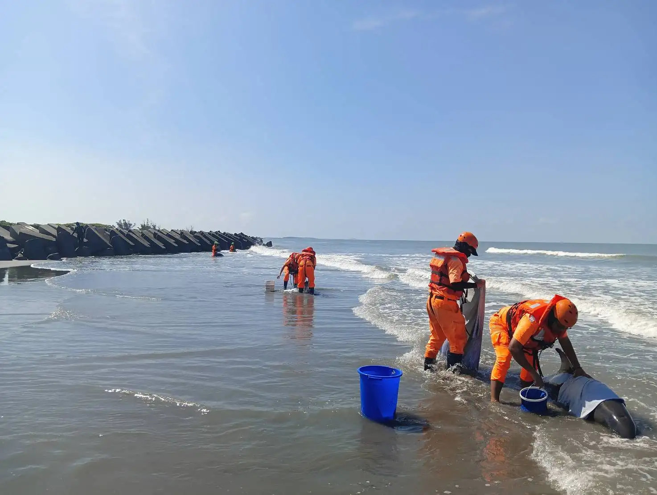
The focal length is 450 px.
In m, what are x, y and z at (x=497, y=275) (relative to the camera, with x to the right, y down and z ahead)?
(8.52, 1.41, 22.67)

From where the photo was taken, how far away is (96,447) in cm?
357

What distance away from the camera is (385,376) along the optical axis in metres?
4.21

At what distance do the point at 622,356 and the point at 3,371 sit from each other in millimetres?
8759

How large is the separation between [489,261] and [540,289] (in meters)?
24.4

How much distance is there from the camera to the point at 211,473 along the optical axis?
10.7ft

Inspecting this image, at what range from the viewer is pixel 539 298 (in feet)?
47.8

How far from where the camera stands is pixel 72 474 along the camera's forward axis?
10.4 feet

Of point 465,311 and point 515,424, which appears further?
point 465,311

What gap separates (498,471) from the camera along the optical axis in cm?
347

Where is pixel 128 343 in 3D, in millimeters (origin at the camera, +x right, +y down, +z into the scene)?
(-3103, 1488, 6957)

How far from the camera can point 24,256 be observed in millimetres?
24969

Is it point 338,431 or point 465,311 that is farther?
point 465,311

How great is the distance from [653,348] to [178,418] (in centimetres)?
786

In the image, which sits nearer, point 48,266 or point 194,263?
point 48,266

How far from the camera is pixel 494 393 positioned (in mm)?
4938

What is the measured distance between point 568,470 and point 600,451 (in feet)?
1.93

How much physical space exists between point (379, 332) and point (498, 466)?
5149mm

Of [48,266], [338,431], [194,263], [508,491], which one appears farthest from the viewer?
[194,263]

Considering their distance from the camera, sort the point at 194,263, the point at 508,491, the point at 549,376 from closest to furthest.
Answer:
the point at 508,491 → the point at 549,376 → the point at 194,263

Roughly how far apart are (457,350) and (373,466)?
268 centimetres

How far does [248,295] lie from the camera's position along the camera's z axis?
13.3 meters

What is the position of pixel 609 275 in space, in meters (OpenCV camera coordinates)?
(14.22, 1.43, 22.73)
